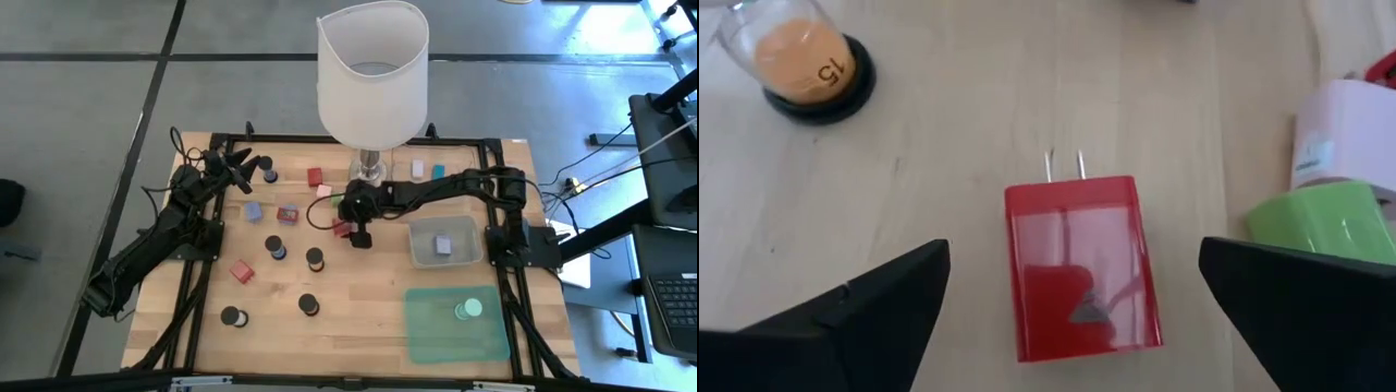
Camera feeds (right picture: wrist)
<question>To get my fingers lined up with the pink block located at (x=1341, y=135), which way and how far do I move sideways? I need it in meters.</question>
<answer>0.100 m to the right.</answer>
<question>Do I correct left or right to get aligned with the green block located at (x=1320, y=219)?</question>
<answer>Easy: right.</answer>
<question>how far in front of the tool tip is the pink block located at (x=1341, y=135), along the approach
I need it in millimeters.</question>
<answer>35 mm forward.</answer>
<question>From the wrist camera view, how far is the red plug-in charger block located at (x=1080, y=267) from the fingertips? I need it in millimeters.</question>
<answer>5 mm away.</answer>
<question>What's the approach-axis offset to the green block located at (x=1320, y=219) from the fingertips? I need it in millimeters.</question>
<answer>The green block located at (x=1320, y=219) is 8 mm ahead.</answer>
